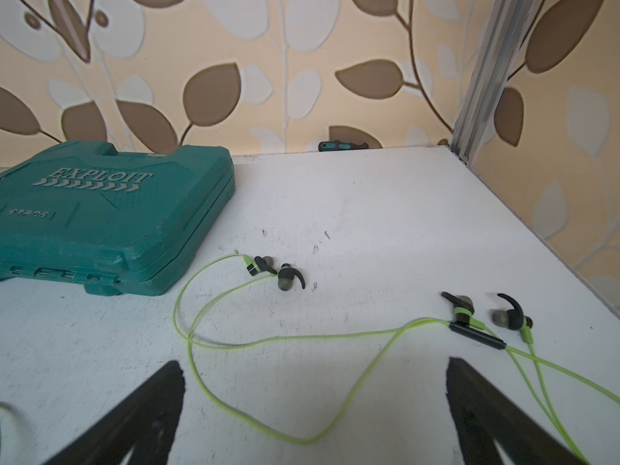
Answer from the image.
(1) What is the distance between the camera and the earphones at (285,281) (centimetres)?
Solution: 24.2 centimetres
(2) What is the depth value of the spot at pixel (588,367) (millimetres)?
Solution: 190 millimetres
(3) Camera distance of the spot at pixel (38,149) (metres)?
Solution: 0.424 metres
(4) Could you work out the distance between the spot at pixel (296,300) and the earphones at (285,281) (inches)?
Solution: 0.8 inches
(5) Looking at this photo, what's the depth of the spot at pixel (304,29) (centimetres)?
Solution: 37.9 centimetres
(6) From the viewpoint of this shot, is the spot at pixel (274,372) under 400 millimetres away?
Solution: yes
